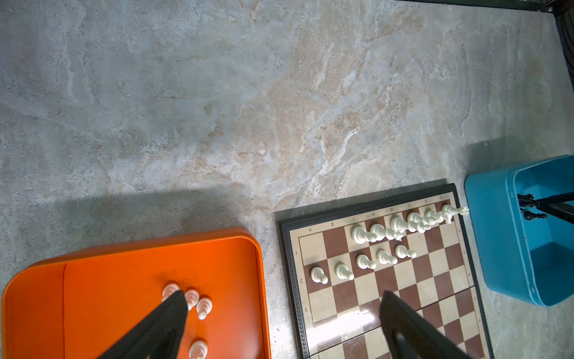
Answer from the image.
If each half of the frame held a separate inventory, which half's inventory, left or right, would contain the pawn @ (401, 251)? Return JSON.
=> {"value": "right"}
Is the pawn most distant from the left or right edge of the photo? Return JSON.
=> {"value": "left"}
